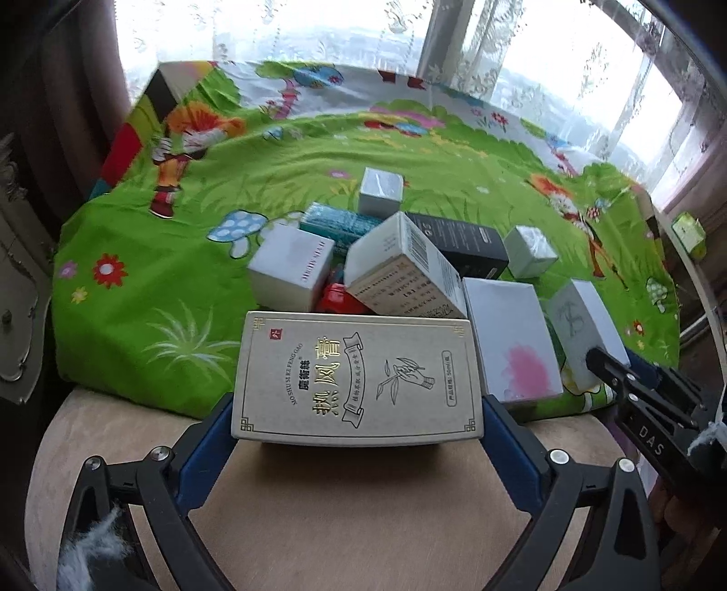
Query: How far is the pink-stained white box at <510, 341> from me, looking through this camera? I need it in m. Leave out the unit.
Result: 0.159
Query: Does the camera see the white cube at <291, 266> from a shorter distance than the cartoon-print green cloth at <181, 227>? (yes/no)
Result: Yes
Query: Depth to the silver cube at <380, 191>, please. I need it in m. Leave out the unit.
Result: 0.207
Query: Camera-to-tilted white barcode carton at <404, 268> range? I need it in m. Leave out the unit.
Result: 0.135
